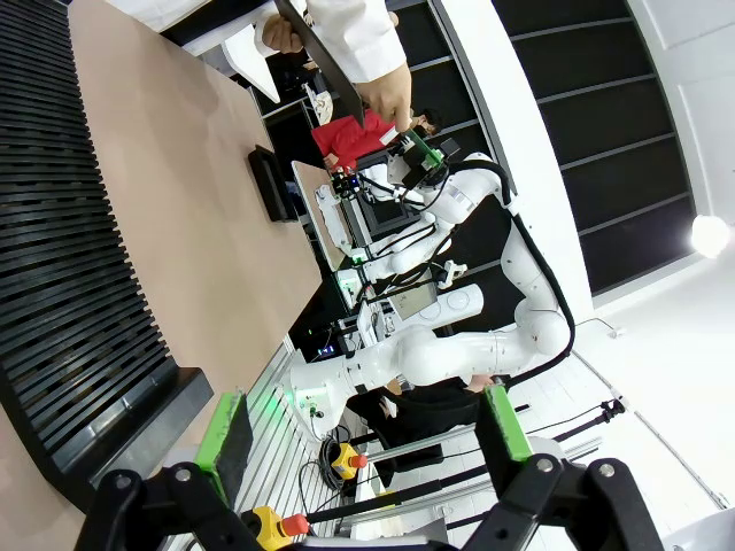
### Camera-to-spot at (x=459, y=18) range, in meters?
about 4.20 m

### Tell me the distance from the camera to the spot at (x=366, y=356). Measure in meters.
about 1.05 m

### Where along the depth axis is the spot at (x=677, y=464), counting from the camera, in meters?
about 2.19 m

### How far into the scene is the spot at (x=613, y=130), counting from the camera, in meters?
about 4.47 m

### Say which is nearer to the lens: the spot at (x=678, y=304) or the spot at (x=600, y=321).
the spot at (x=678, y=304)

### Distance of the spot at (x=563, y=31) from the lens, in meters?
about 4.17 m

